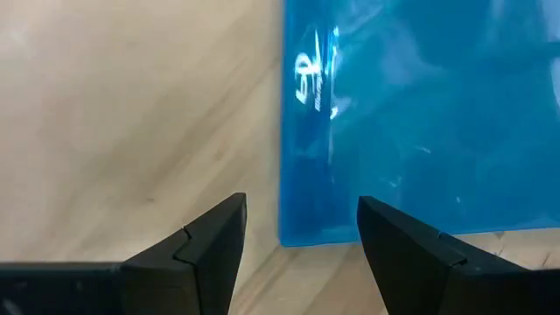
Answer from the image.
[request] Depth estimate for pixel x=545, y=111, please.
A: 16.0cm B: 3.4cm C: 7.3cm
[reply] A
[request] Determine the distance from pixel x=114, y=253 to pixel x=545, y=111.
A: 23.6cm B: 11.2cm
[reply] A
[request] Assess if pixel x=387, y=32 is at a larger distance from the camera than pixel x=52, y=169.
A: Yes B: No
[reply] A
[request] distance from camera to pixel x=31, y=231?
A: 47.4cm B: 11.3cm C: 23.1cm D: 5.5cm
[reply] B
[request] I'd like to know the distance between pixel x=227, y=185 and pixel x=387, y=32.
A: 5.0cm B: 10.6cm
[reply] B
[request] From the camera, how far is pixel x=227, y=185?
A: 12.9cm B: 4.5cm C: 21.9cm D: 7.7cm
[reply] A
